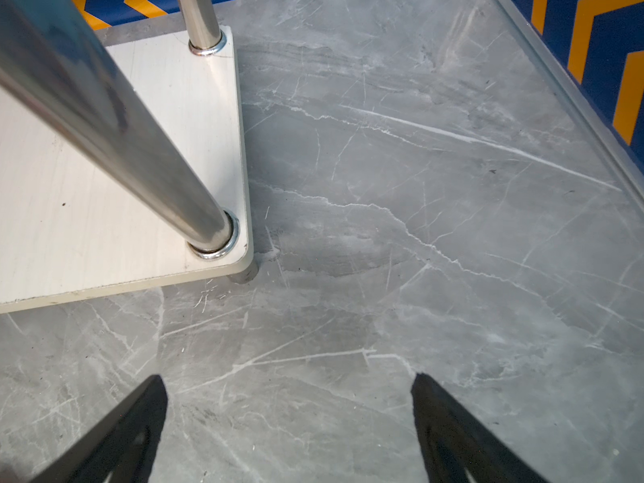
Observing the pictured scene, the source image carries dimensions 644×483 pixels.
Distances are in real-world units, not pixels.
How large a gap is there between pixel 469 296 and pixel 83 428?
0.282m

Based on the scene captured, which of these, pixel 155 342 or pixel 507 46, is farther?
pixel 507 46

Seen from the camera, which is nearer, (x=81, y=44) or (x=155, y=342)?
(x=81, y=44)

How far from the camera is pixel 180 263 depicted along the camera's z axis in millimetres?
143

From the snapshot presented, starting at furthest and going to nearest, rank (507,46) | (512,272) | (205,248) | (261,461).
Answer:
(507,46) > (512,272) > (261,461) > (205,248)

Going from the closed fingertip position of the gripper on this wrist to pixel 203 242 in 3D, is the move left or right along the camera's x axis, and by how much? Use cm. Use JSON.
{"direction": "left", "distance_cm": 4.8}

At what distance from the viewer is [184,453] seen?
168 millimetres

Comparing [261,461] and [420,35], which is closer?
[261,461]

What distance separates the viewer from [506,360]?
196 mm

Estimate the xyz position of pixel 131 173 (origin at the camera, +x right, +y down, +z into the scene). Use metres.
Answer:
(-0.060, -0.020, 0.077)

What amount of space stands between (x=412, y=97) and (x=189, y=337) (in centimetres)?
28.3

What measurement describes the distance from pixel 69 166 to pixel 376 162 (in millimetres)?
235

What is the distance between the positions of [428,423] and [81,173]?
0.226m

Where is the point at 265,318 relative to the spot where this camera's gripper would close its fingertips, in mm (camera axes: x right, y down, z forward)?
(-29, 5, 103)

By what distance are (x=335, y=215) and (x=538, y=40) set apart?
13.19 inches

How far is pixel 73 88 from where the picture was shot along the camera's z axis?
53 mm

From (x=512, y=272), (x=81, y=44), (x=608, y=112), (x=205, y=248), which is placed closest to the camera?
(x=81, y=44)

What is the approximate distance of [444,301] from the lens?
207mm

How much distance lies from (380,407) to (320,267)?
0.095 meters

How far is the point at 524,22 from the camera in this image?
1.147 feet

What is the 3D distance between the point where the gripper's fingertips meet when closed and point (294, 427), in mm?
104

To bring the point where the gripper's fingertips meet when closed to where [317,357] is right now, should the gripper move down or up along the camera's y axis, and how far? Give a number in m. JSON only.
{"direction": "down", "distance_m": 0.027}

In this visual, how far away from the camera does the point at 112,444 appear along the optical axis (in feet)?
0.206

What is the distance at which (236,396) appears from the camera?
18.0 cm

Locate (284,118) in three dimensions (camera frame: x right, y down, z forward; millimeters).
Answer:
(-39, -114, 262)

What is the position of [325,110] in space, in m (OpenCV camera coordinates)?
(0.001, -0.121, 0.266)

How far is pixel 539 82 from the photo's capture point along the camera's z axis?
0.281m
